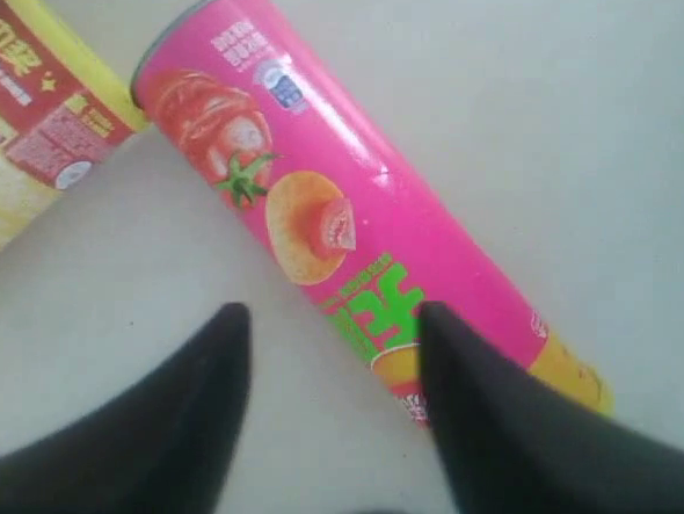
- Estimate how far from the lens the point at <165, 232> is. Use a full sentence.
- The point at <165, 232> sits 27.1cm from the camera.
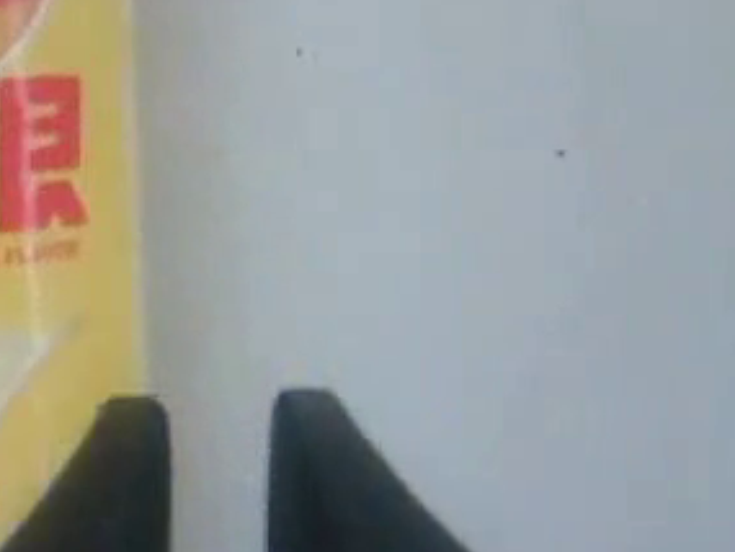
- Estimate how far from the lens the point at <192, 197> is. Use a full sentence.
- The point at <192, 197> sits 28.0cm from the camera.
